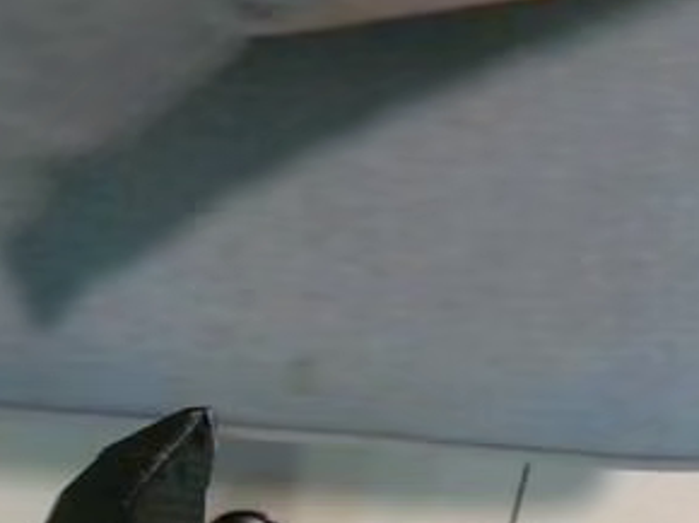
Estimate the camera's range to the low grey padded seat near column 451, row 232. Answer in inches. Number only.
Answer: 12.6
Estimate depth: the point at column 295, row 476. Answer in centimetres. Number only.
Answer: 69.3
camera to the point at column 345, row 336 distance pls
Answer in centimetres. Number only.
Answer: 31.6
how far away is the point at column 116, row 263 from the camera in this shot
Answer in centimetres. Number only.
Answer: 32.0
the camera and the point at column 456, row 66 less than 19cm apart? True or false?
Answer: False
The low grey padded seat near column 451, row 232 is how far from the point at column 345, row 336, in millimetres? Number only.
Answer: 48
